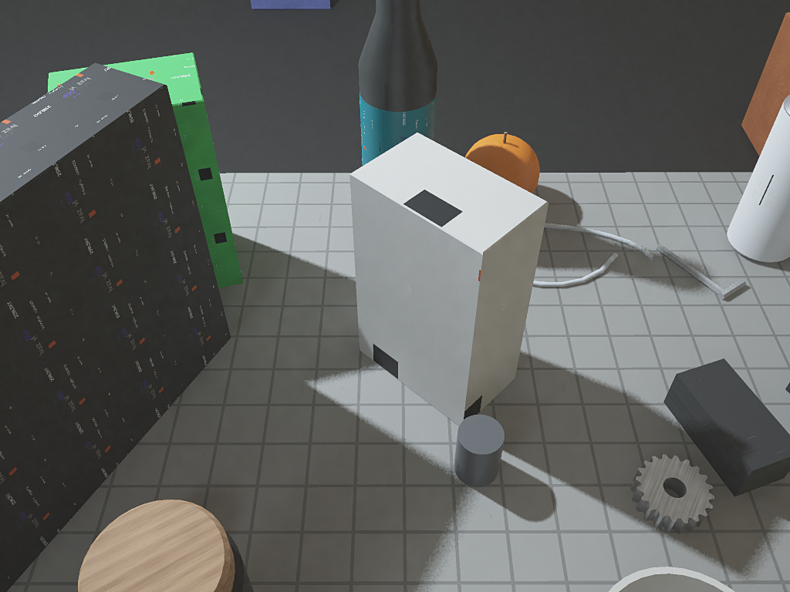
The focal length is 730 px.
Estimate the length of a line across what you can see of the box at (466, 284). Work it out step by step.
Real span ≈ 11.2 cm
Edges: (355, 263), (530, 296)
Apparent span = √((530 − 355)² + (296 − 263)²) = 178 px
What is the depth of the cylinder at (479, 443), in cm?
47.0
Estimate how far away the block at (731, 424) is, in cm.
45.9
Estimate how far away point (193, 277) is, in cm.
47.8
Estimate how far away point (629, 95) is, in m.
1.951
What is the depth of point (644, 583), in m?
0.318
